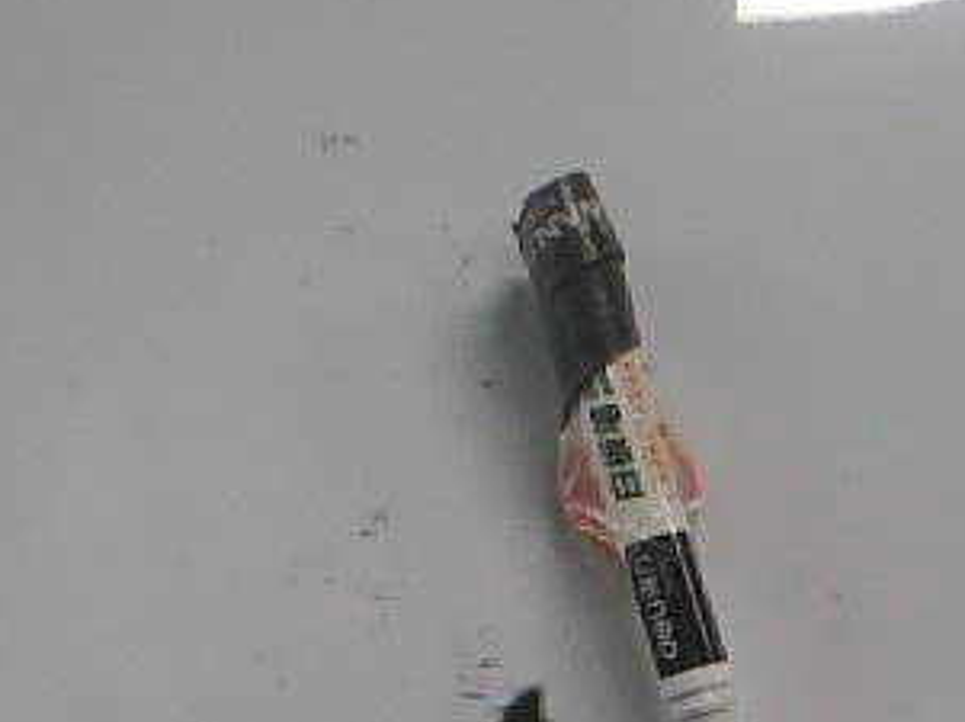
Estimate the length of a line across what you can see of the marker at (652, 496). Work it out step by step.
Real size ≈ 2.8 cm
Edges: (572, 524), (697, 482)
Size in the image = √((697 - 572)² + (524 - 482)²) = 132 px
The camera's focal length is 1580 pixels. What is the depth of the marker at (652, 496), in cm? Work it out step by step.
Depth = focal length × real size / size in the image = 1580 × 2.8 / 132 = 33.5 cm
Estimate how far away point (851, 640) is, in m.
0.336
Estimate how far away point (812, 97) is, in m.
0.362
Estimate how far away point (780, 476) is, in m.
0.344
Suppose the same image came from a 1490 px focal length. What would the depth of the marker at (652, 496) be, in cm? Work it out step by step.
Depth = focal length × real size / size in the image = 1490 × 2.8 / 132 = 31.6 cm
